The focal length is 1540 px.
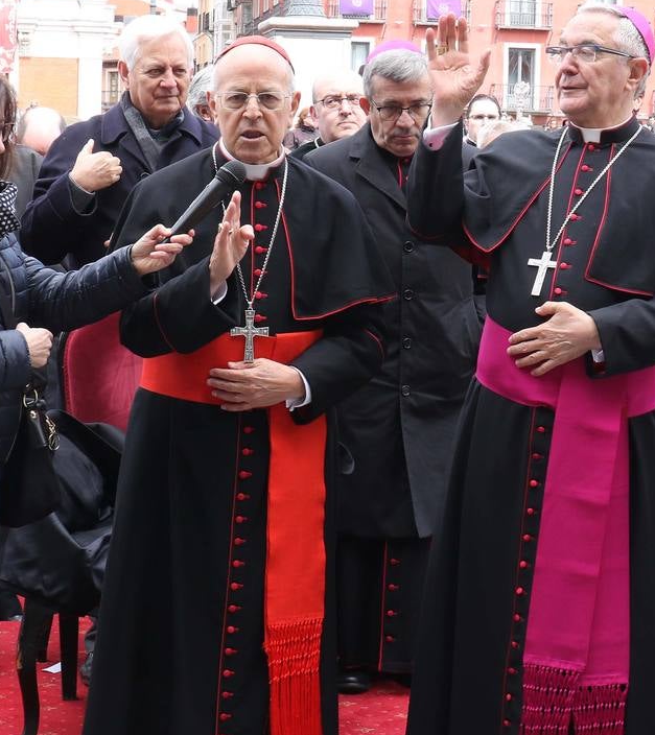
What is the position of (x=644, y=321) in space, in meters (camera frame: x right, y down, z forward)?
(0.81, -0.12, 3.93)

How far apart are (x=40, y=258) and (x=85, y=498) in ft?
2.62

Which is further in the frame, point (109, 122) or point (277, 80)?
point (109, 122)

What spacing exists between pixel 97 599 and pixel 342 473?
3.00 feet

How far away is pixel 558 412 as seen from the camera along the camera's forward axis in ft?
13.3

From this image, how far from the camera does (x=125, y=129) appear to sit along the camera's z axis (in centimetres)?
514

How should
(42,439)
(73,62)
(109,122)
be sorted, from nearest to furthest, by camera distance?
(42,439) → (109,122) → (73,62)

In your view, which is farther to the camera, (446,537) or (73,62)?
(73,62)

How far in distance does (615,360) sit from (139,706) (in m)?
1.53

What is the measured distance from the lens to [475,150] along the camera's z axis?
16.4ft

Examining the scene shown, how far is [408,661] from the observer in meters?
5.29

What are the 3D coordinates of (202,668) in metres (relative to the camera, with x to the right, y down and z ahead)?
(-0.33, 0.78, 3.98)

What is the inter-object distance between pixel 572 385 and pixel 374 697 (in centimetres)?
160

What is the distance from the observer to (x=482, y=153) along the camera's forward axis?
438cm

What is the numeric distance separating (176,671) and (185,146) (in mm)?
1927

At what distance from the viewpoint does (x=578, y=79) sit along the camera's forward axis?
13.6 feet

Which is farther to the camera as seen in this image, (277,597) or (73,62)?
(73,62)

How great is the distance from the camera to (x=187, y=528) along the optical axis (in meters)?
3.99

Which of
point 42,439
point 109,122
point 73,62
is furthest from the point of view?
point 73,62

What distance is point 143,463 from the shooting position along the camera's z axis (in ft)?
13.2

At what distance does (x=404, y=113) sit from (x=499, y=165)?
0.97 meters

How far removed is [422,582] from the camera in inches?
210

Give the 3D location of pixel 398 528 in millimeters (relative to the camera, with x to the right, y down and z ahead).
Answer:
(243, 552, 5241)
